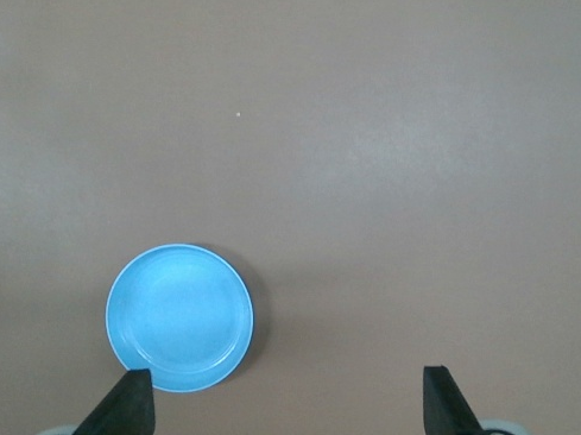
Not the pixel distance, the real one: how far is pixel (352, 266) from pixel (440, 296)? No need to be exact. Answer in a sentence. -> They're about 125 millimeters apart.
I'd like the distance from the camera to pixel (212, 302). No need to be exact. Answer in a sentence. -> That's 634 millimeters.
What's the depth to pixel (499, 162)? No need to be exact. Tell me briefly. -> About 594 millimeters from the camera.
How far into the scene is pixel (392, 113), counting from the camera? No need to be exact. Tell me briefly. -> Depth: 604 millimeters.
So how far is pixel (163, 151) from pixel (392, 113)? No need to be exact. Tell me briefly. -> About 314 millimeters apart.
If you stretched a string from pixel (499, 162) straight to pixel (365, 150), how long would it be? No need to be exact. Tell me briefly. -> About 180 millimeters apart.
